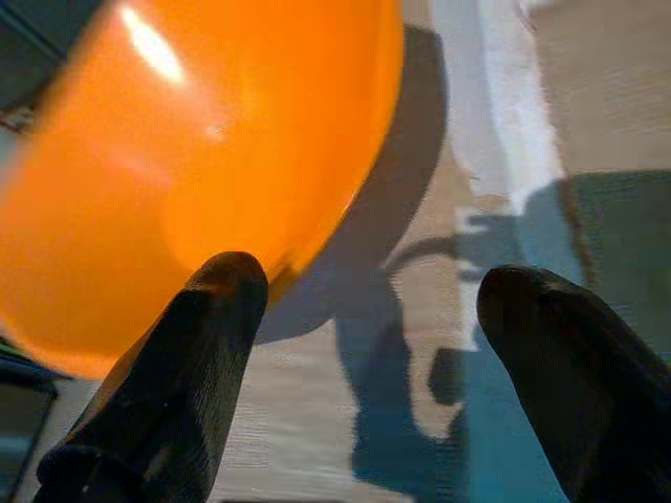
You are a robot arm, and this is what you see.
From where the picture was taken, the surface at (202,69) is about 9.2 in away.
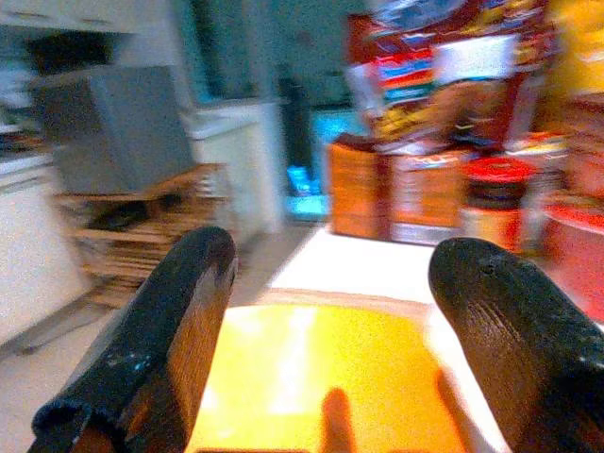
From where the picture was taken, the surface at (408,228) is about 17.2 in away.
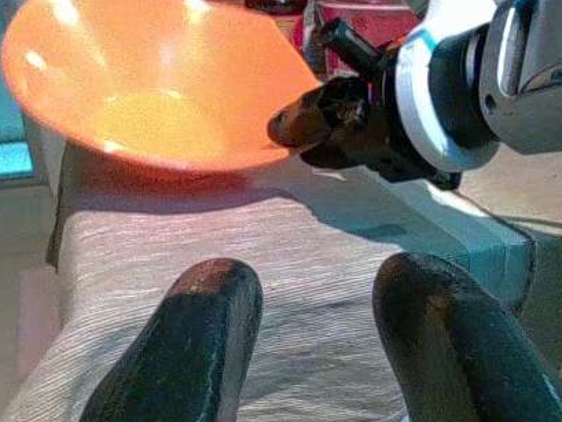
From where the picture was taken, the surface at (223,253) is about 10.1 in away.
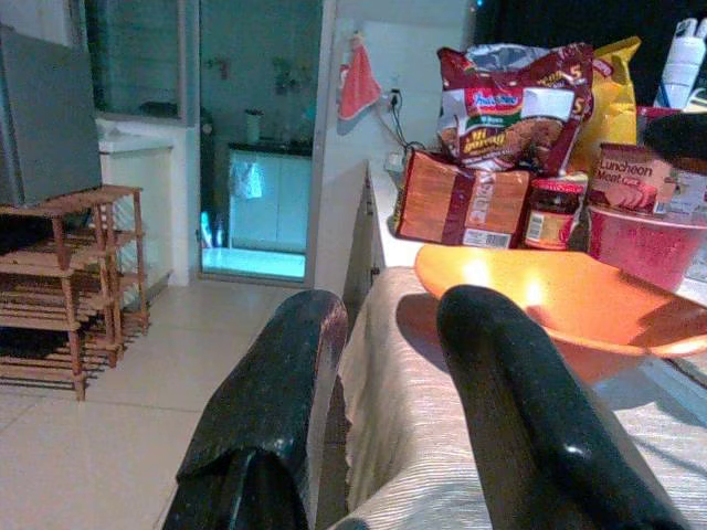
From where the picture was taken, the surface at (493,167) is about 23.3 in away.
